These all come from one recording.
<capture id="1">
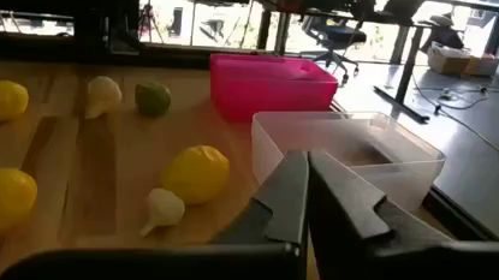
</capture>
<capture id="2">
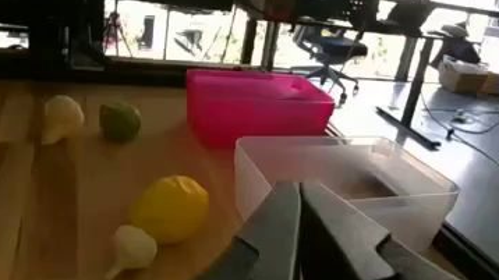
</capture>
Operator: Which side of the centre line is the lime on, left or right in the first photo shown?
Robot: left
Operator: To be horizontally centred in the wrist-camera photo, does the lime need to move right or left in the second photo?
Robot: right
